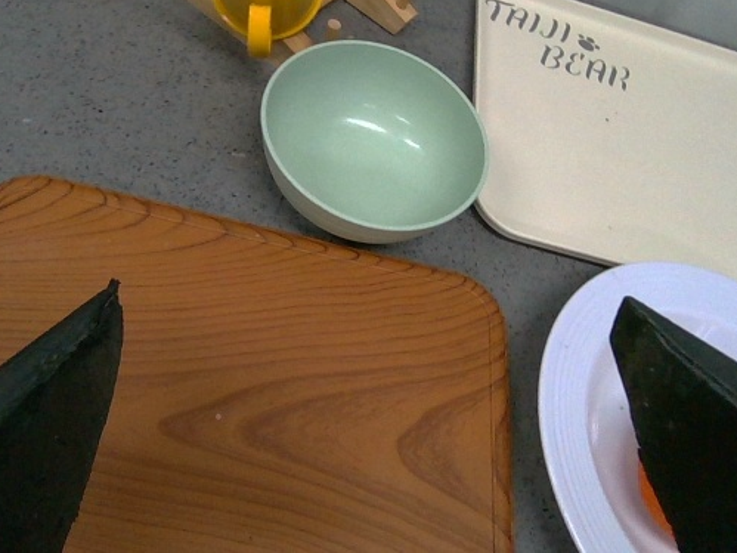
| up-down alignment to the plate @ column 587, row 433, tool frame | down 18.4 cm |
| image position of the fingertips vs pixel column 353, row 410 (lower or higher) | higher |
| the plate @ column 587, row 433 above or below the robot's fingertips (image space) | below |
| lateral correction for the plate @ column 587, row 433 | right |
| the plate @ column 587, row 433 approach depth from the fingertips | 12.3 cm |
